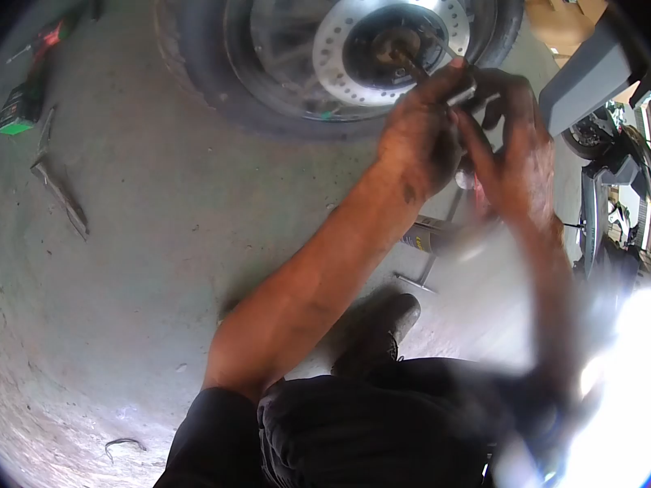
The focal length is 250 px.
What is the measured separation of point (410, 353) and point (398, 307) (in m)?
0.26

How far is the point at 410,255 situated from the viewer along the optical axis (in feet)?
2.02

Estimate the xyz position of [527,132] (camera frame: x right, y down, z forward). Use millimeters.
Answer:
(137, -78, 115)

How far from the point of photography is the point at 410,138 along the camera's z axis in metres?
0.16

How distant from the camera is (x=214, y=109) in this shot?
235 millimetres

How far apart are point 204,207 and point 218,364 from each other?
0.892 feet

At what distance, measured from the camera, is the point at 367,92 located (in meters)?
0.25

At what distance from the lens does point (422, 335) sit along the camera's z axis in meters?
0.70

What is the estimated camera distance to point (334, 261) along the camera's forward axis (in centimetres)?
19.0

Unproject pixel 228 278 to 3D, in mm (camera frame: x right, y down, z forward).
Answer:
(-174, 61, 422)

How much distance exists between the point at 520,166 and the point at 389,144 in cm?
10.2

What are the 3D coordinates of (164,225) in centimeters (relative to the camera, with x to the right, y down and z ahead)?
(-26.5, -3.3, 35.2)

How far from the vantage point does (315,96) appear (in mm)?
295

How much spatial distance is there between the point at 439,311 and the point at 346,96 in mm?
661

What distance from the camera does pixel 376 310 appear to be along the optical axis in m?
0.57

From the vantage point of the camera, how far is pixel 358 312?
577mm
